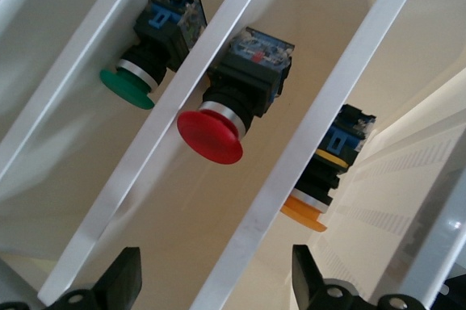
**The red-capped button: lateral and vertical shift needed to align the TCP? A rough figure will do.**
Left: 0 centimetres, then up: 7 centimetres

